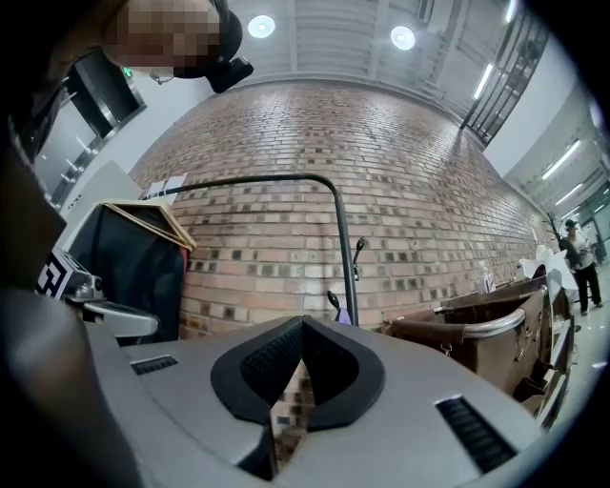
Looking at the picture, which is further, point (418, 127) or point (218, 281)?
point (418, 127)

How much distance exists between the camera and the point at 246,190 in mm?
753

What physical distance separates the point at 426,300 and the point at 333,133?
1296 mm

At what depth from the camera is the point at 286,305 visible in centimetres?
52.1

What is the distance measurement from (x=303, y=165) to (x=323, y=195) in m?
0.277

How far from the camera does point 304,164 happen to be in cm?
83.5

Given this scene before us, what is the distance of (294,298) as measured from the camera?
0.531 metres

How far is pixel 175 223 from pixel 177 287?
293 mm

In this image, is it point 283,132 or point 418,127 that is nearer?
point 283,132

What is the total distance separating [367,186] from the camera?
0.763 meters

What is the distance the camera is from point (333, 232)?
0.644 m

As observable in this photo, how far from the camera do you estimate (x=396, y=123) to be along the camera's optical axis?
1.216 m

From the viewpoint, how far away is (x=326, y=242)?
0.624 m

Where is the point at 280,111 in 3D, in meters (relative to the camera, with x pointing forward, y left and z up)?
(1.264, 0.279, 1.463)

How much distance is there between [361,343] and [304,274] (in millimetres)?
506

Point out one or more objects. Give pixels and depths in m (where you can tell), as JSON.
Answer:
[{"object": "dark garment", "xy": [132, 267]}, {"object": "black coat rack", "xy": [342, 249], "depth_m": 0.369}, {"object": "brick wall", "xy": [409, 172], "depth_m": 0.842}, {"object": "brown cart", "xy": [486, 328]}]

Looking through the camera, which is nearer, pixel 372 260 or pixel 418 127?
pixel 372 260

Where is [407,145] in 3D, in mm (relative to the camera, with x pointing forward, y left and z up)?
(1008, -926, 889)
